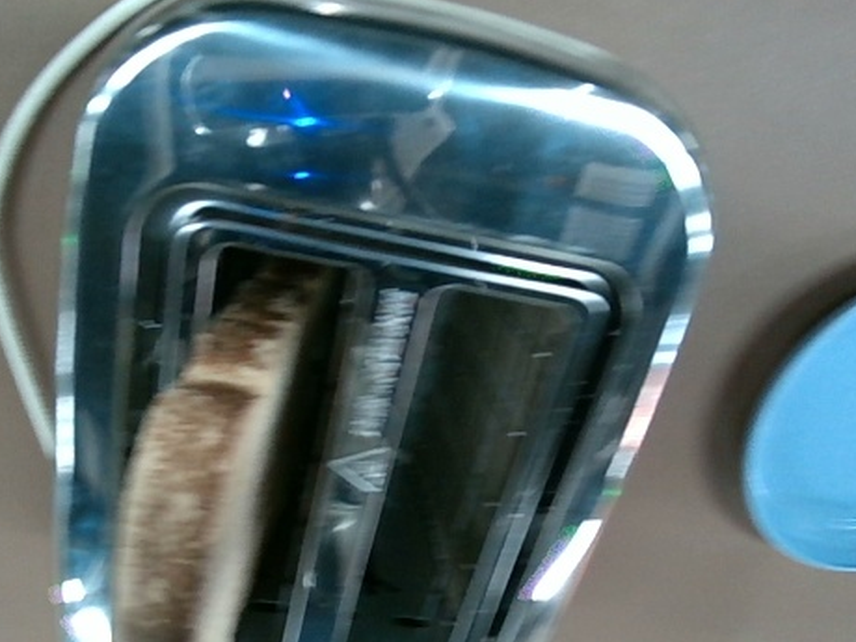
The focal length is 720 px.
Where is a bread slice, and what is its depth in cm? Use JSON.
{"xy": [201, 495], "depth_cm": 14.6}
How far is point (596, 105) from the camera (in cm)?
15.2
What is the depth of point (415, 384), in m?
0.184
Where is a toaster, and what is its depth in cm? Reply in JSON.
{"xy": [495, 192], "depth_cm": 15.8}
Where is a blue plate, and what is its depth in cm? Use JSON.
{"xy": [847, 471], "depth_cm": 42.5}
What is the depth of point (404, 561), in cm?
24.0
